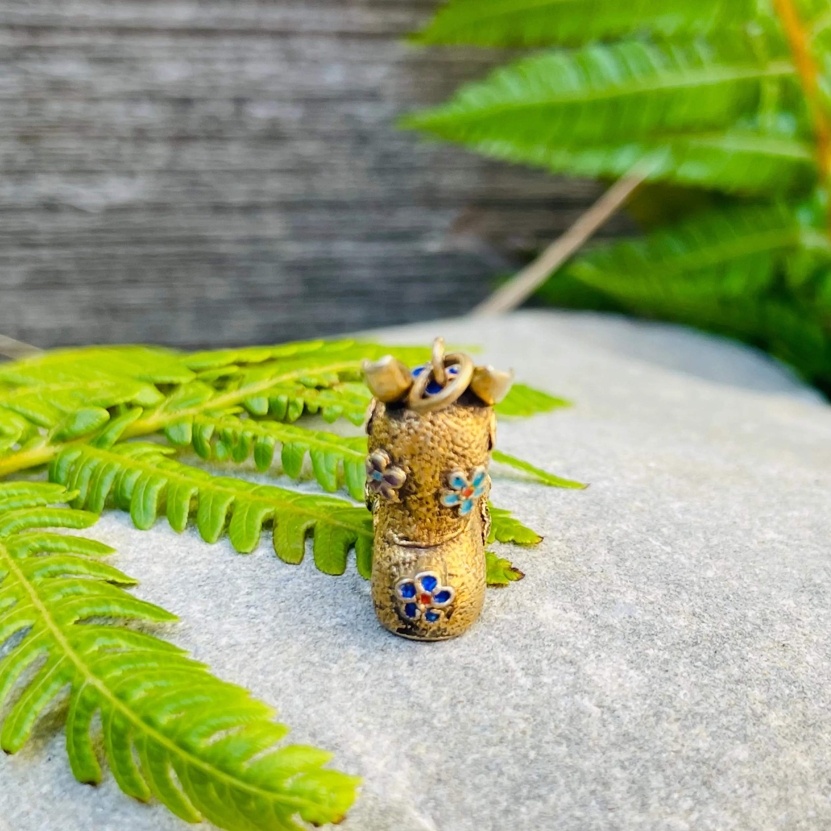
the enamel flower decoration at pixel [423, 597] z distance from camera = 3.5 inches.
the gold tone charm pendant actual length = 0.9 inches.
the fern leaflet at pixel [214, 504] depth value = 3.9 inches.
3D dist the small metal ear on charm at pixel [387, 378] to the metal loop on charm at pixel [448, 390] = 0.2 inches.
